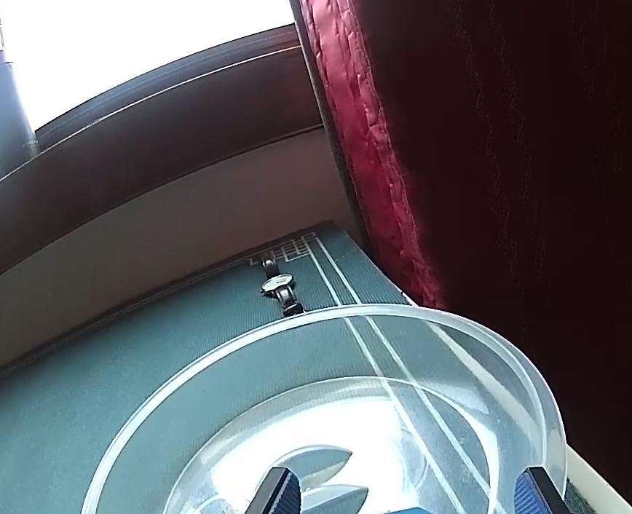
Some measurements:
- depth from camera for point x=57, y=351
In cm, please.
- 51.3cm
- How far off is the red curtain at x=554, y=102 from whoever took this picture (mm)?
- 298mm
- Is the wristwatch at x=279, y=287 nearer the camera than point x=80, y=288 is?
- yes
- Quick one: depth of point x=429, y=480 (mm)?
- 176mm
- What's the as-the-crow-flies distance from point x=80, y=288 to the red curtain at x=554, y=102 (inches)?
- 23.0in
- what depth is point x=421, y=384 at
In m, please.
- 0.240m
